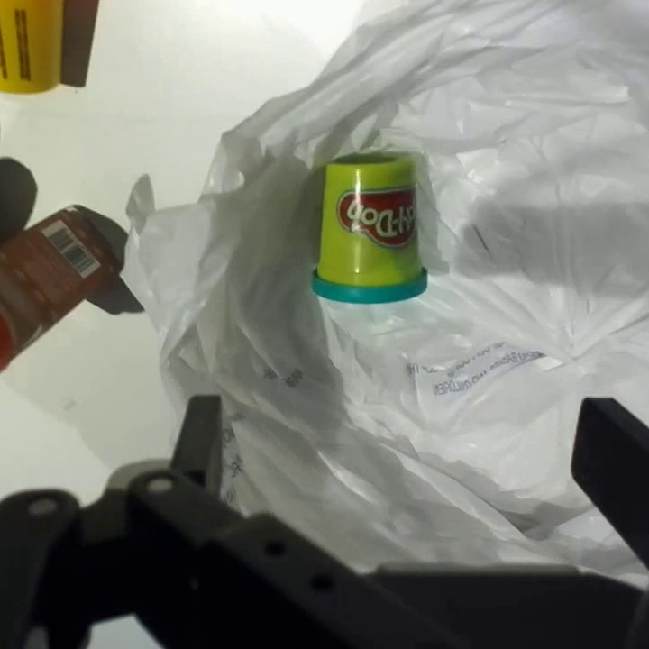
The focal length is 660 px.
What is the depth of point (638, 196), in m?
0.272
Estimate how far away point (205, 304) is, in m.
0.237
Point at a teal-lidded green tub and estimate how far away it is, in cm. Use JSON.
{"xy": [368, 225], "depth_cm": 26.7}
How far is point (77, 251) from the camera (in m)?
0.325
